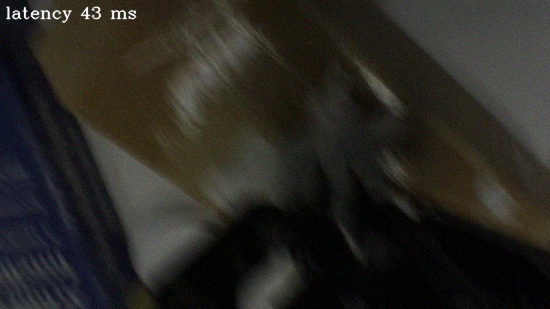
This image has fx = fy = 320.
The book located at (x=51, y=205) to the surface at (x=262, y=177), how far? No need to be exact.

13 centimetres

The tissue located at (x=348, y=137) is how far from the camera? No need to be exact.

15 centimetres

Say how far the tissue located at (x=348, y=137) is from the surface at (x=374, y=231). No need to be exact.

5 centimetres

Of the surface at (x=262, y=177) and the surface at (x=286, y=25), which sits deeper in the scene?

the surface at (x=262, y=177)

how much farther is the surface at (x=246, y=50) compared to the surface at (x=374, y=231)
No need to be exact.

3 centimetres

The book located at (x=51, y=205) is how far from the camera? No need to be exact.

19 centimetres

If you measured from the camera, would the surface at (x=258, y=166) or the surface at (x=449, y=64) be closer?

the surface at (x=258, y=166)

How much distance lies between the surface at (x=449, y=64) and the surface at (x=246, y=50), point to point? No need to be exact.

13 centimetres

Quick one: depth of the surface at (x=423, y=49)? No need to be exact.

19 centimetres

